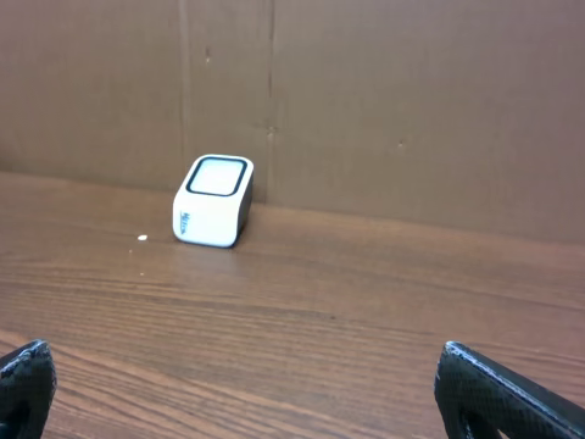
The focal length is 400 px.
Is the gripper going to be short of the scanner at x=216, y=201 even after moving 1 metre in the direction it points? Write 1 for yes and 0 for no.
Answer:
0
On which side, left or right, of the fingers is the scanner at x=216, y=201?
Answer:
Left
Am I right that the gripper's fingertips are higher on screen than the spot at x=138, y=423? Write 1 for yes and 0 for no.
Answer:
1
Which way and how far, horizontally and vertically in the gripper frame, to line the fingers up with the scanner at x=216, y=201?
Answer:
Left: 37 mm / down: 120 mm
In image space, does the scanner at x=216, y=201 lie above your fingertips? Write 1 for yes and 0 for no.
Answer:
1
